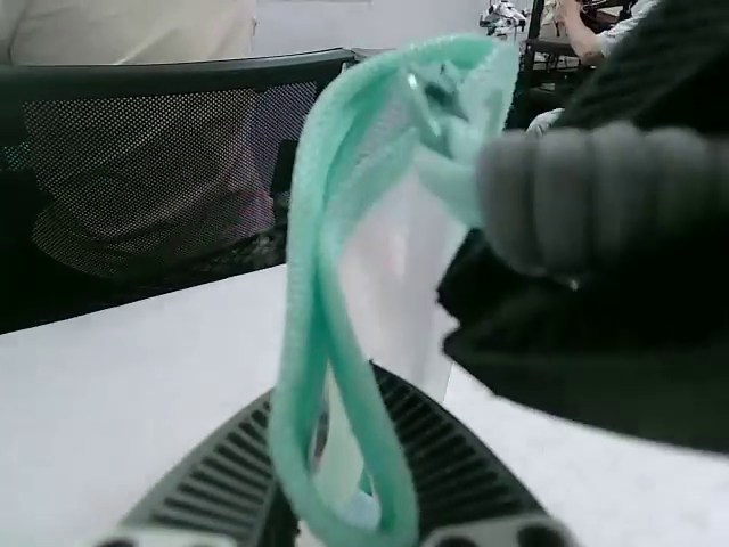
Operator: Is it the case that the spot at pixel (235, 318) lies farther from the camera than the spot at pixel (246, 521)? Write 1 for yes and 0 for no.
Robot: 1
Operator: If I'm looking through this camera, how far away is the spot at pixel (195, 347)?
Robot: approximately 0.387 m
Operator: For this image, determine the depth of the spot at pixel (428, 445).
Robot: approximately 0.101 m
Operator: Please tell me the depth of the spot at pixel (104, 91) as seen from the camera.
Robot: approximately 0.584 m
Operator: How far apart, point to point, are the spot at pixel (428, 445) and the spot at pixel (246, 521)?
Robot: approximately 0.036 m
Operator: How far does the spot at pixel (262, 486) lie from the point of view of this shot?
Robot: approximately 0.092 m
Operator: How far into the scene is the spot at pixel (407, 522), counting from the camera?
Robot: approximately 0.090 m
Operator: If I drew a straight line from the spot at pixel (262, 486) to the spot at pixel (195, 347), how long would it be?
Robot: approximately 0.314 m
